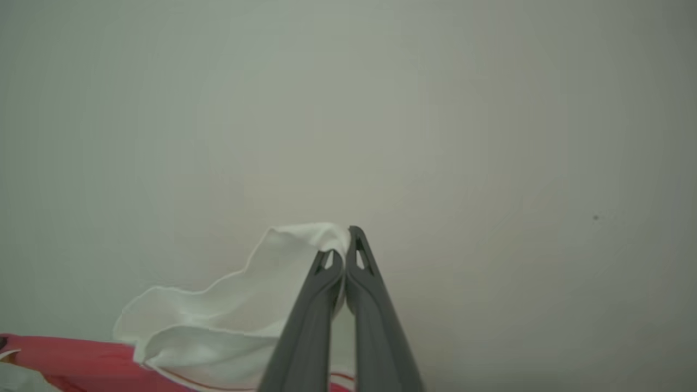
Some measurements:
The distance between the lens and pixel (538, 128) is 30.2 centimetres.
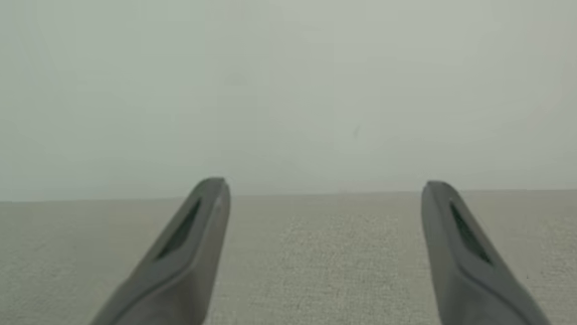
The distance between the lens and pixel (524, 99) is 58.1 centimetres.
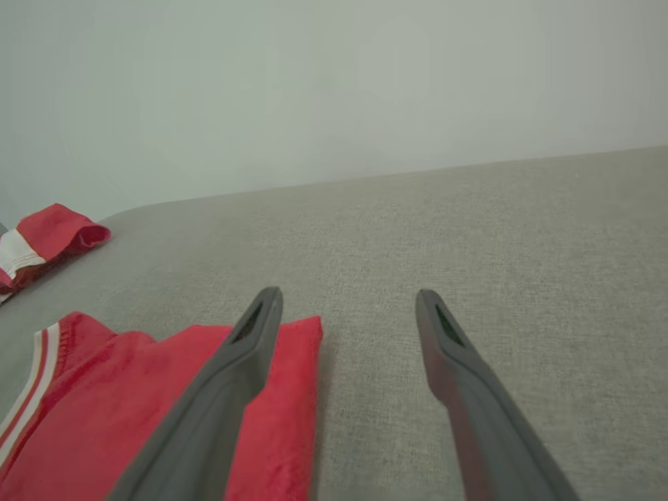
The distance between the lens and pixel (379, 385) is 18.6 centimetres.
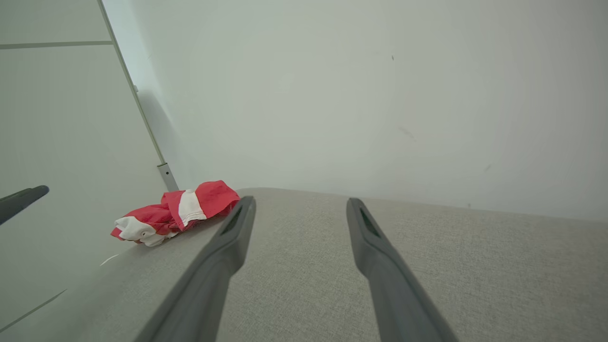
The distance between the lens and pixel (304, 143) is 70.6 centimetres.
